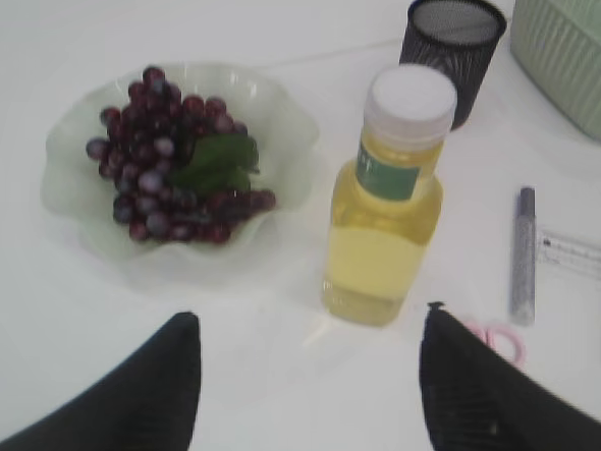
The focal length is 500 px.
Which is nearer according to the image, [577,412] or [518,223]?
[577,412]

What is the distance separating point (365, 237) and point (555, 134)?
31.5cm

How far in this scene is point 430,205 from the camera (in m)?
0.265

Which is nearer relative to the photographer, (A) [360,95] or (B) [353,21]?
(A) [360,95]

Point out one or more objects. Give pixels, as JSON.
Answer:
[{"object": "frilled glass plate", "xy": [71, 181]}]

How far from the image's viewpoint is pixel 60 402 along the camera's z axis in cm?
33.9

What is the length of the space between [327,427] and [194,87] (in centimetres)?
30.8

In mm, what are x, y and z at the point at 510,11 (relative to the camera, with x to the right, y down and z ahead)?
(248, -253, 592)

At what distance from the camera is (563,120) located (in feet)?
1.625

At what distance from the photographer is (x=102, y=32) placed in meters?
0.563

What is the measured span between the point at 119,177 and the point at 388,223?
0.763 ft

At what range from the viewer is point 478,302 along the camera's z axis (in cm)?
38.4

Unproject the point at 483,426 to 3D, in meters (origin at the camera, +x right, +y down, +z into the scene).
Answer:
(0.030, 0.033, 0.084)

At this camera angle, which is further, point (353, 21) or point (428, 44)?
point (353, 21)

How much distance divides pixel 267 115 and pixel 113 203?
150 mm

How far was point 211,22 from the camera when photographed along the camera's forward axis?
0.576 meters

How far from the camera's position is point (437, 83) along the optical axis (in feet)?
0.767

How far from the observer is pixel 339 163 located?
0.461m
